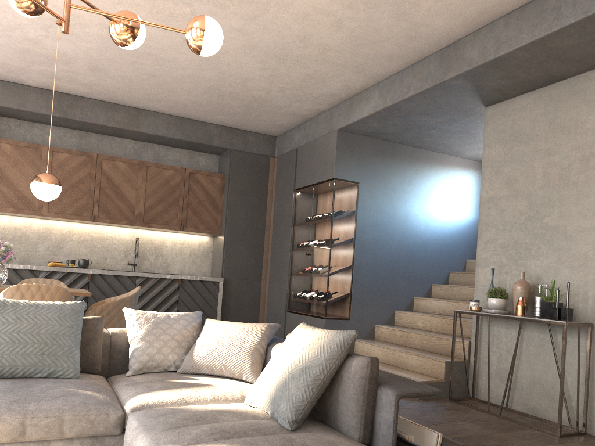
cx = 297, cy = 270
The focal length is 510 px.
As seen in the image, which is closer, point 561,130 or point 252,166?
point 561,130

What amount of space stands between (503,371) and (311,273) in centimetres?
253

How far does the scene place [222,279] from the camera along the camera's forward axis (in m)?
6.98

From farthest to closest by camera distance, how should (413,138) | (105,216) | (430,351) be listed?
(105,216) → (413,138) → (430,351)

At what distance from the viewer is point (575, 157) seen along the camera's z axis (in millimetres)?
4027

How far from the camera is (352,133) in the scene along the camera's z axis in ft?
19.7

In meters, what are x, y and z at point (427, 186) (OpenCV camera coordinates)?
(1.65, -1.06, 6.52)

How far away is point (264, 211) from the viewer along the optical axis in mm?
7352

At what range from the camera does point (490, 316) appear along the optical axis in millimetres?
4248

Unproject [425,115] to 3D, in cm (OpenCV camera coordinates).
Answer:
(131, -158, 525)

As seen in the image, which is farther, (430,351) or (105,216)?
(105,216)

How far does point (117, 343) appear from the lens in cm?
317

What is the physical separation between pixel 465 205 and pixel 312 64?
304 cm

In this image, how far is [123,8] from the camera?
4094 mm

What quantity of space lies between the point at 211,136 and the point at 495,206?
397 centimetres

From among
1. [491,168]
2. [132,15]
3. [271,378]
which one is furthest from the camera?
[491,168]

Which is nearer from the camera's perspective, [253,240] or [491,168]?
[491,168]

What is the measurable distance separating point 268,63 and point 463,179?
319 cm

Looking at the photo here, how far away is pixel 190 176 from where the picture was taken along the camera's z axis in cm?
703

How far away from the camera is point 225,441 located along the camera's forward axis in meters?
1.87

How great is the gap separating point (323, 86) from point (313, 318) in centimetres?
261

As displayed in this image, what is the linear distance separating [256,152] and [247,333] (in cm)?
467

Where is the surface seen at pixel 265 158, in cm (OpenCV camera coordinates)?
(-46, -159, 735)
